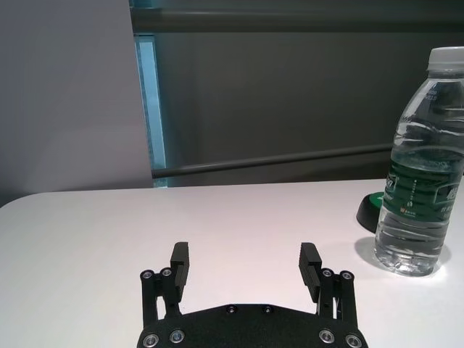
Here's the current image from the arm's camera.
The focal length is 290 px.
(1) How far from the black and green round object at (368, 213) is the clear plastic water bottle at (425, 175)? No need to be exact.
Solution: 13 cm.
